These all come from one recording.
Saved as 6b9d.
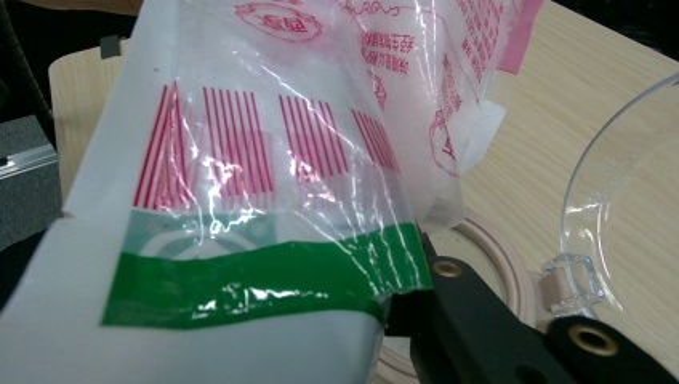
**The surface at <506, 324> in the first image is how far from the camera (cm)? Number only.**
6.0

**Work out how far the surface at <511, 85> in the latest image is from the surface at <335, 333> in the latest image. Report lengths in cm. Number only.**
36.5

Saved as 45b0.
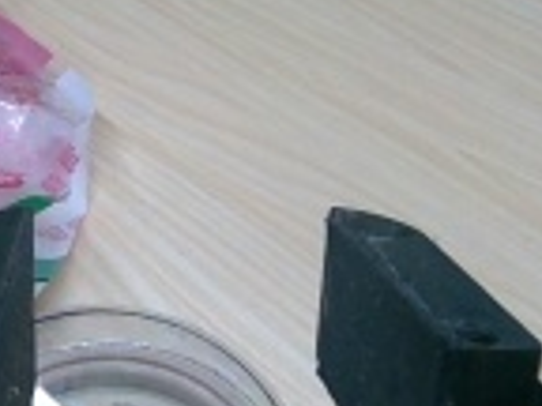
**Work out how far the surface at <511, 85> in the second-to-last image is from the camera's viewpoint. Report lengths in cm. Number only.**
35.1

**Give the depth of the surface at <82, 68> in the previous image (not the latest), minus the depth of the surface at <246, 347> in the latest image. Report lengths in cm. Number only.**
7.5

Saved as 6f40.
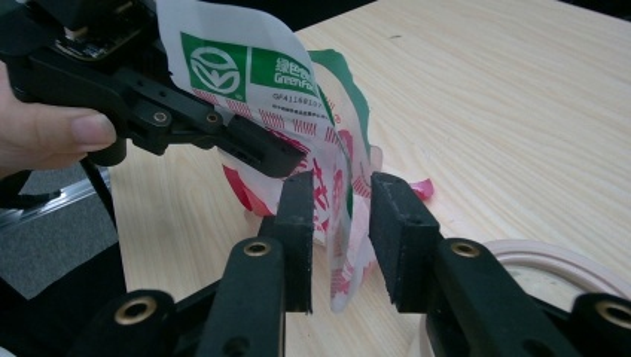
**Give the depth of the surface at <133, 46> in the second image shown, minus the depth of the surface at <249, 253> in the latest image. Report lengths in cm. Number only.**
36.5

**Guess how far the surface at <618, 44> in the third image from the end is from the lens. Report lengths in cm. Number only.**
39.7

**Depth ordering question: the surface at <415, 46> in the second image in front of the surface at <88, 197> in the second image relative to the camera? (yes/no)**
no

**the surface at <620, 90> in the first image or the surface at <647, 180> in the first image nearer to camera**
surface at <647, 180> in the first image

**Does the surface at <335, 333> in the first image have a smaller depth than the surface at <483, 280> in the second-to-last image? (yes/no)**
yes

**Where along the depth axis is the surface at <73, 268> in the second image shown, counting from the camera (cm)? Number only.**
31.8

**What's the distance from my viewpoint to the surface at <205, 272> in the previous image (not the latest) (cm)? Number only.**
32.6

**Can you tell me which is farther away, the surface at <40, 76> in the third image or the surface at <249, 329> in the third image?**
surface at <40, 76> in the third image

